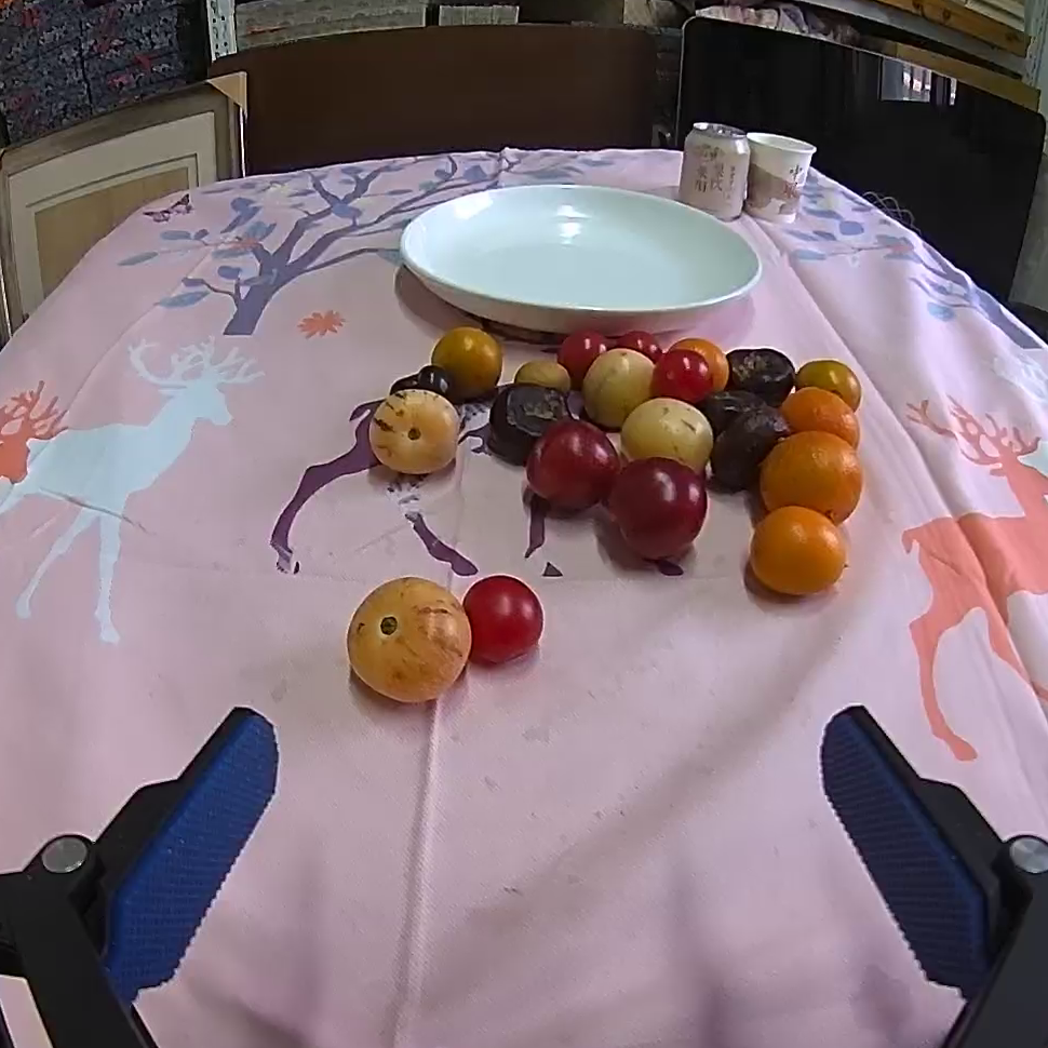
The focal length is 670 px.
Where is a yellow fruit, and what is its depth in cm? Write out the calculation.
Position in the image: (410, 637)
Edge pixels: (409, 577), (409, 703)
Size in the image = 703 - 577 = 126 px
Real size ≈ 4.2 cm
Depth = focal length · real size / size in the image = 670 · 4.2 / 126 = 22.3 cm
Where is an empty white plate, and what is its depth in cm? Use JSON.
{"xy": [451, 252], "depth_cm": 46.8}
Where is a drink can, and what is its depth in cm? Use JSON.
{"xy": [715, 171], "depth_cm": 55.1}
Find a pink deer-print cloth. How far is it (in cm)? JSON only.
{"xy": [559, 900], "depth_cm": 17.6}
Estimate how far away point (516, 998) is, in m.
0.152
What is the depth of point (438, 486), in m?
0.306
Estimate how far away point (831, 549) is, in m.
0.253
